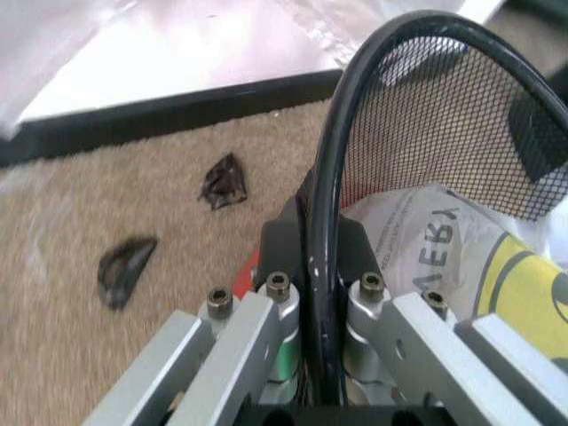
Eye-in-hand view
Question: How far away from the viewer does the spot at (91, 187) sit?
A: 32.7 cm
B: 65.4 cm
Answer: A

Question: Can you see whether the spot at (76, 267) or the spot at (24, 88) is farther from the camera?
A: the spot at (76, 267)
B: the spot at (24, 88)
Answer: A

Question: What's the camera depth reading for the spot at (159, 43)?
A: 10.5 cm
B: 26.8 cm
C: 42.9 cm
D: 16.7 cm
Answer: B

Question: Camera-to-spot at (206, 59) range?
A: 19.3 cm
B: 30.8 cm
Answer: B

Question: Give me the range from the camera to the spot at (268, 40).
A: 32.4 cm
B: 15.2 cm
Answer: A

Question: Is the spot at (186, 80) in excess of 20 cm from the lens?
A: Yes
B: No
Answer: A

